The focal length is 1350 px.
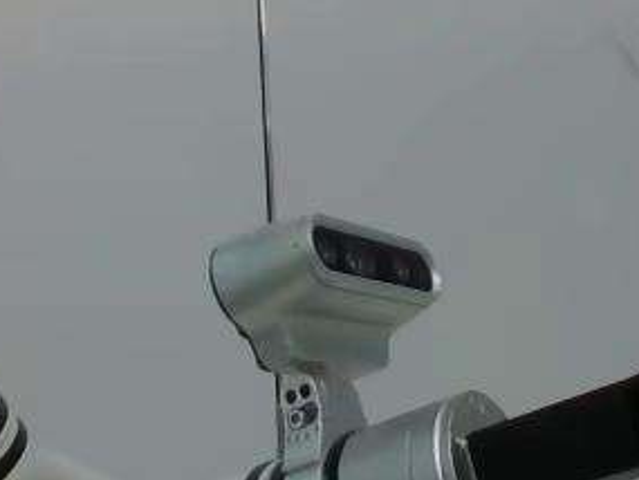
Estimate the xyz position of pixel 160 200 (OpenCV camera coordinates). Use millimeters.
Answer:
(-98, -24, 851)

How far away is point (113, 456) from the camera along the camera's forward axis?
0.828 m

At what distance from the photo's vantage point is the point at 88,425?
2.716 ft

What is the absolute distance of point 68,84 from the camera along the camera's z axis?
853 millimetres

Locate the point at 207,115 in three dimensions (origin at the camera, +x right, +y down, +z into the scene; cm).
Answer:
(-7.0, -7.8, 86.3)

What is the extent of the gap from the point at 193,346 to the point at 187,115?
14.5 cm

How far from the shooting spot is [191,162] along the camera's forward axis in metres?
0.857

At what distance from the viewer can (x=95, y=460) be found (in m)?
0.825

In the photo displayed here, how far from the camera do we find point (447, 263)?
0.871 metres

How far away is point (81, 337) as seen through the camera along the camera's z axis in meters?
0.834

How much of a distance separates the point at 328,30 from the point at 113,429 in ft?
0.941

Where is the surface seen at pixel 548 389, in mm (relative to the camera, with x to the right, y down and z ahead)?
(148, 97, 871)

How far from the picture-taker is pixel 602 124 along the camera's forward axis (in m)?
0.901

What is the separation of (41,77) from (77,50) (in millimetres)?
28

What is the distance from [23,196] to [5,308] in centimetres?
6.9

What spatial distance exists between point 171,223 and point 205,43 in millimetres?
117

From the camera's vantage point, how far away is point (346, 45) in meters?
0.882

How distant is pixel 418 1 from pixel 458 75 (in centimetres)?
5.5
